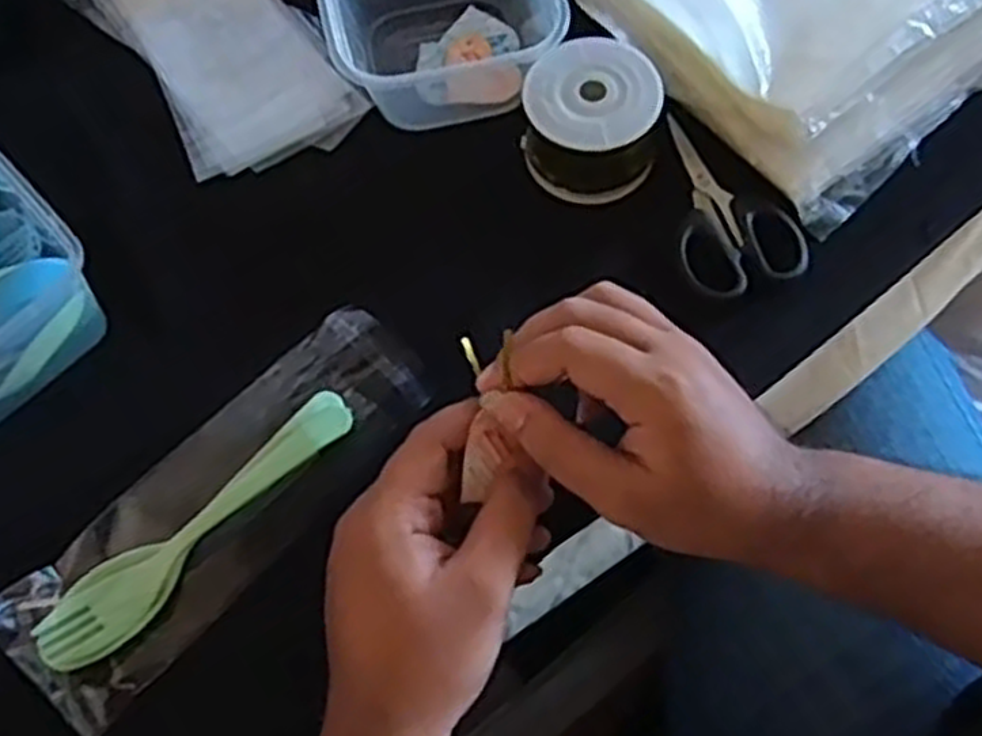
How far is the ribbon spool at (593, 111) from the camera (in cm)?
50.9
